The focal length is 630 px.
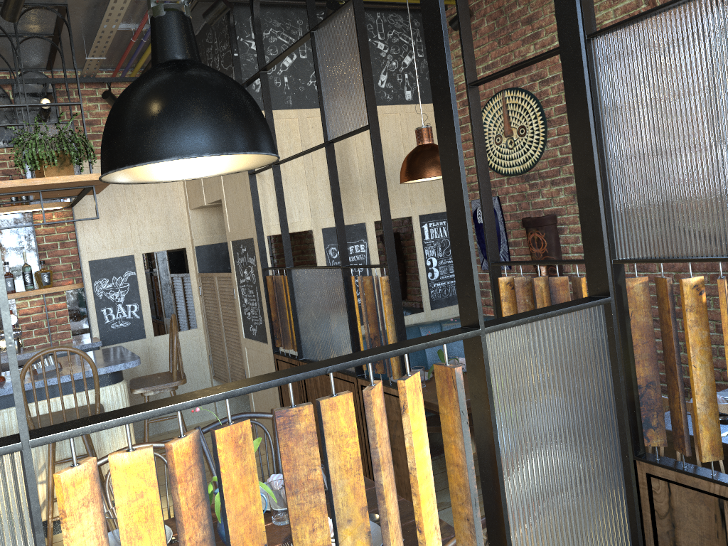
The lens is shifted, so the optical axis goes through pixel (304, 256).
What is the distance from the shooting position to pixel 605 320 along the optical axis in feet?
4.06

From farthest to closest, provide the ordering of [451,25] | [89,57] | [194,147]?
[89,57], [451,25], [194,147]

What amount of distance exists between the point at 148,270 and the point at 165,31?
13.6ft

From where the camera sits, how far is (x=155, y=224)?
576 cm

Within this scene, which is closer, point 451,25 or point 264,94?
point 264,94

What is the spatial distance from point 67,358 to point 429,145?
2.89 meters

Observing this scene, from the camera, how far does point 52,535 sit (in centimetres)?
385

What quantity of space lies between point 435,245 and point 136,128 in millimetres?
3735

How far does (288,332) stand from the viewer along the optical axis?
4.17 meters

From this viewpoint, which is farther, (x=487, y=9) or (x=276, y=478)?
(x=487, y=9)

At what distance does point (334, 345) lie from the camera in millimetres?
3603

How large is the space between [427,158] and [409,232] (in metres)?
1.31

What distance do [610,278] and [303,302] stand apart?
2.76m

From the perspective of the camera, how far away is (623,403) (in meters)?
1.23

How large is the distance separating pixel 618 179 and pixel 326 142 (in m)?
1.72

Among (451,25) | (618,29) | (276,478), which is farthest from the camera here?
(451,25)

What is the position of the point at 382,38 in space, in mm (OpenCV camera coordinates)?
(601, -1700, 4885)

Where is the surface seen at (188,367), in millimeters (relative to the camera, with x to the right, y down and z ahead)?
(-1080, 1039, 5858)

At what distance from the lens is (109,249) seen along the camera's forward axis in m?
5.58

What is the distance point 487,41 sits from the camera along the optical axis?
15.0 feet

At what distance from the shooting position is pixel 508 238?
466 centimetres

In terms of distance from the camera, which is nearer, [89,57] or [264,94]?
[264,94]

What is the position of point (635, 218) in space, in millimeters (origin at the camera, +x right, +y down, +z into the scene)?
(946, -109, 1789)
